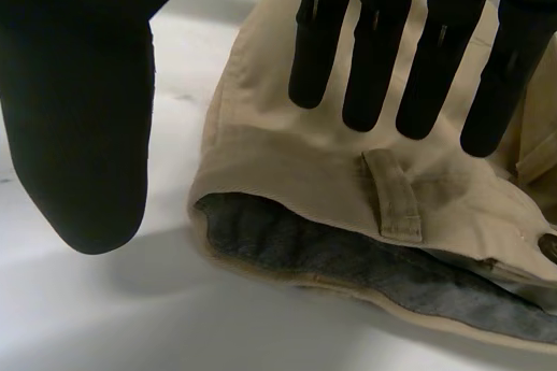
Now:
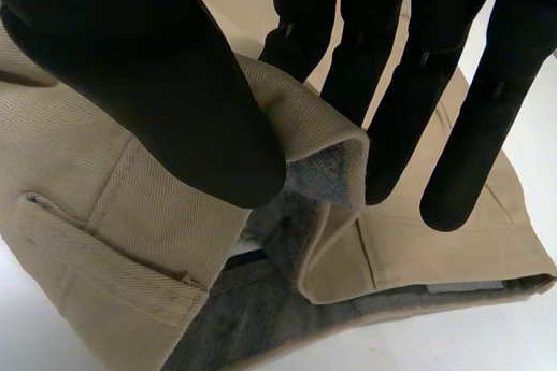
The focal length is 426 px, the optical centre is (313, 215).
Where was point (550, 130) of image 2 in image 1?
out of view
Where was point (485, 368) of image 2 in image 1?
out of view
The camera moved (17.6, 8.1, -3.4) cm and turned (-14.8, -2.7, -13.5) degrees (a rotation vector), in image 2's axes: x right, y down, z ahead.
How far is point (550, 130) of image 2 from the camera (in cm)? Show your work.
Match in image 1: out of view, so can't triangulate
Depth by eye ~ 47.0 cm
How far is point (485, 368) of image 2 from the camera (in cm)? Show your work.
Match in image 1: out of view, so can't triangulate
Depth by eye ~ 24.6 cm
